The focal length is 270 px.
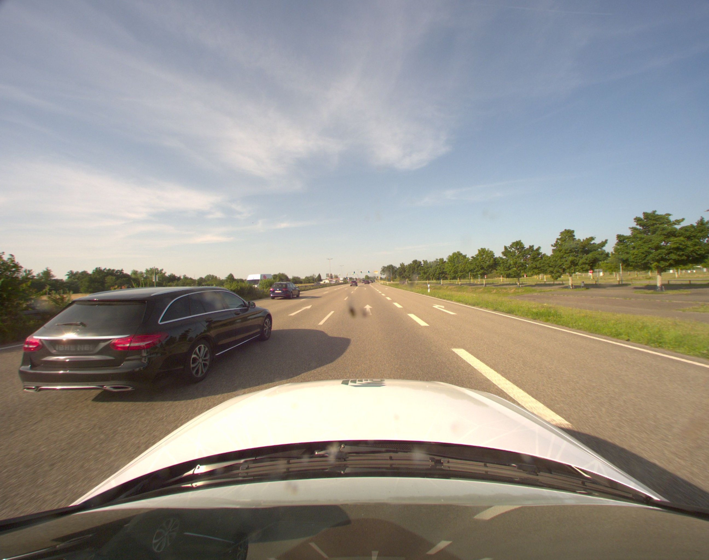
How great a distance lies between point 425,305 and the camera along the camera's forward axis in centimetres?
1517

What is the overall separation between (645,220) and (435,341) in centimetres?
3671

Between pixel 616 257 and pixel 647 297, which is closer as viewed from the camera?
pixel 647 297

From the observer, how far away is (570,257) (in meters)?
34.7

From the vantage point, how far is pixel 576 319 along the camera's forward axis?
28.5ft

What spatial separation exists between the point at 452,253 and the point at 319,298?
166ft

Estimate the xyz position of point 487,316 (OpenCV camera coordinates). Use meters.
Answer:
(5.13, 1.50, 10.67)

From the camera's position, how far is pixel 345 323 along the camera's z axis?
31.3ft

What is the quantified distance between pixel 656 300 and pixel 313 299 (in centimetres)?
2879

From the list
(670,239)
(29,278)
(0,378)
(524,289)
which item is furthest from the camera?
(524,289)

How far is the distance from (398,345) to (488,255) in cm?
5384

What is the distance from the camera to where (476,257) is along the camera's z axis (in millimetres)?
55577

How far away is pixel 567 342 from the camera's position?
20.1 feet

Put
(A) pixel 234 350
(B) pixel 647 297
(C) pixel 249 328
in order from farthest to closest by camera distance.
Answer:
(B) pixel 647 297
(C) pixel 249 328
(A) pixel 234 350

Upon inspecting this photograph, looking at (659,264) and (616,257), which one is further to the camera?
(616,257)

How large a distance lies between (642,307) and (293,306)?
25429 mm

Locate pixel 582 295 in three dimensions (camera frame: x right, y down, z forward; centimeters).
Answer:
(2412, 181, 2866)

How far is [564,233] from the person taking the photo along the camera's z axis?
36.9 m

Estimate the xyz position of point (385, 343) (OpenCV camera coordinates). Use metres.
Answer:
(0.62, 1.54, 6.33)

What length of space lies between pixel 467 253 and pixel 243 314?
66.4m

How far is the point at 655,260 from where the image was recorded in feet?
84.6

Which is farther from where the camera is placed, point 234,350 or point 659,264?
point 659,264

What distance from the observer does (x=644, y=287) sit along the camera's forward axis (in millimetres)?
33319
